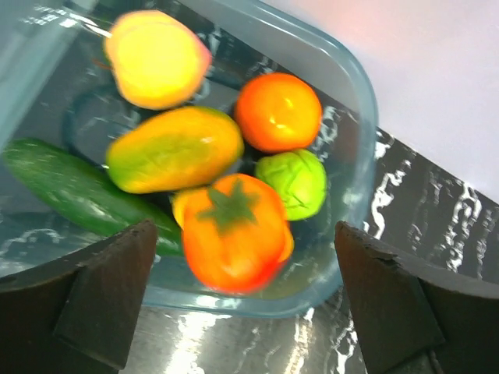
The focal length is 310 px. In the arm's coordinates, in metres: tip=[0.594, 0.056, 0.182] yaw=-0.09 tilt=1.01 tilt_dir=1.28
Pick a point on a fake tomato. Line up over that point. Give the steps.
Fake tomato: at (238, 241)
Spot straight below the gripper: (228, 228)
Offset right in the picture ≈ 0.006 m
Offset up in the picture ≈ -0.009 m
Picture right, in the arm's axes = (cos(yaw), sin(yaw)) = (cos(-0.09), sin(-0.09)) = (0.996, -0.090)
Picture up, in the arm's axes = (-sin(yaw), cos(yaw)) = (0.090, 0.996)
Move = offset right × picture right + offset up × picture up = 0.006 × (0.996, -0.090) + (-0.009) × (0.090, 0.996) = (0.005, -0.010) m
Goal = tip + move = (0.594, 0.056) + (0.005, -0.010) = (0.599, 0.046) m
Distance to move = √(0.005² + (-0.010)²) = 0.011 m
Already lined up (within 0.02 m)? 0.011 < 0.02, so yes
